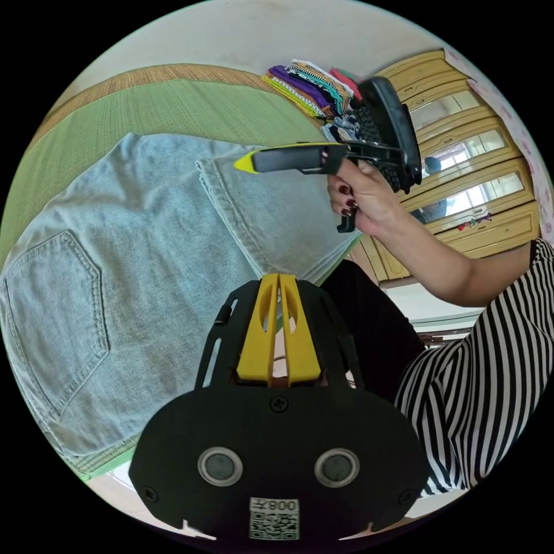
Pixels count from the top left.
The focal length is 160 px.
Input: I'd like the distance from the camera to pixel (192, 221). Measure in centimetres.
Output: 18.3 cm.
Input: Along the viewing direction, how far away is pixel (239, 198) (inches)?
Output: 8.8 in.
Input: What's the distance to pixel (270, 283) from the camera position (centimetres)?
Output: 11.3 cm.
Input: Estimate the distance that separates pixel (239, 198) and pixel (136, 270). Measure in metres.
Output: 0.172 m.
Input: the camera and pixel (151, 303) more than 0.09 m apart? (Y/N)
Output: Y.
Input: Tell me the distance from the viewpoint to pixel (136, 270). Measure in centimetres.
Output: 13.7 cm.
